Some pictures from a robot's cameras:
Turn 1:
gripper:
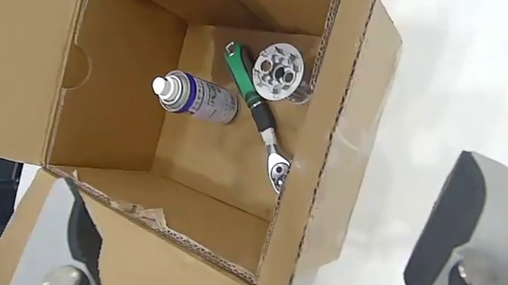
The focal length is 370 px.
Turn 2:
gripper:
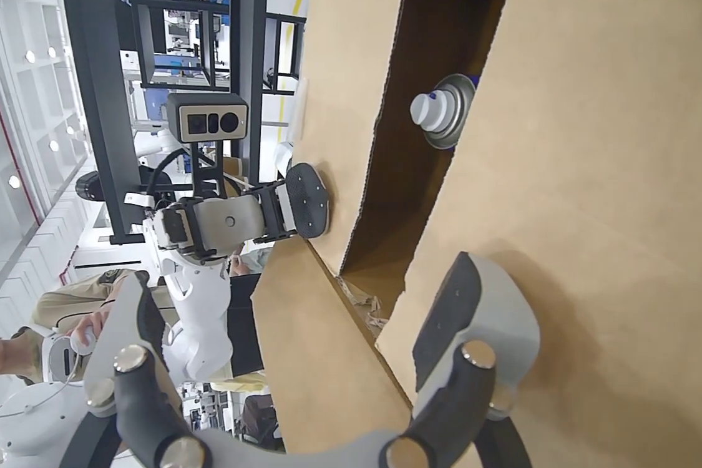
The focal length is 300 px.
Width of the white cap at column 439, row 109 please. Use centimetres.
Roughly 2.6 centimeters
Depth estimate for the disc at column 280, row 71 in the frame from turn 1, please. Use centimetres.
Roughly 38.4 centimeters
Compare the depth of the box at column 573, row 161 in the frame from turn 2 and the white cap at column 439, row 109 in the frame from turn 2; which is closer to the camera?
The box
